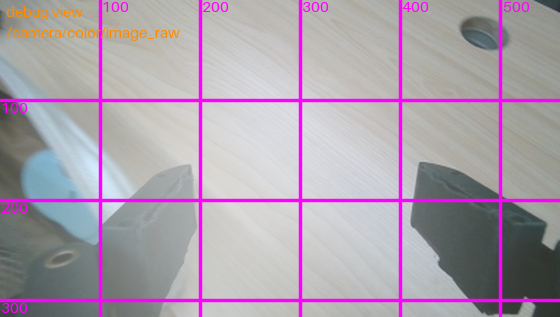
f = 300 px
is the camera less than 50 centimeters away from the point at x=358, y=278 yes
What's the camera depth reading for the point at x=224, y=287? The point at x=224, y=287 sits about 19.8 centimeters away.
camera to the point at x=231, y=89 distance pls Close to 27.0 centimeters.
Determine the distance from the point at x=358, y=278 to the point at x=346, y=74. 17.8 centimeters
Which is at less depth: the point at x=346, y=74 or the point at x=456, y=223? It's the point at x=456, y=223.
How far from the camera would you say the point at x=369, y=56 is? About 29.1 centimeters.
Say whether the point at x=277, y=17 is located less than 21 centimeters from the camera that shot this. no
